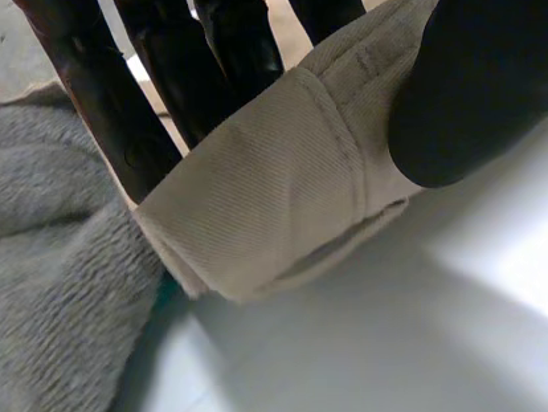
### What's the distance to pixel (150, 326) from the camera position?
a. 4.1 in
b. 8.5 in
b. 8.5 in

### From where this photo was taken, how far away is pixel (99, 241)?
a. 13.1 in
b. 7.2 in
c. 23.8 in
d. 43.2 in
b. 7.2 in

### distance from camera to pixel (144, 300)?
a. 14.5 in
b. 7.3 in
b. 7.3 in

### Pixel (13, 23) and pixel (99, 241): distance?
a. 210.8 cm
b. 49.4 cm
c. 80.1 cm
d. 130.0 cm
b. 49.4 cm

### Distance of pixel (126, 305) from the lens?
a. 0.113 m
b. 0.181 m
b. 0.181 m

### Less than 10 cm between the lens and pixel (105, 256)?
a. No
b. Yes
a. No

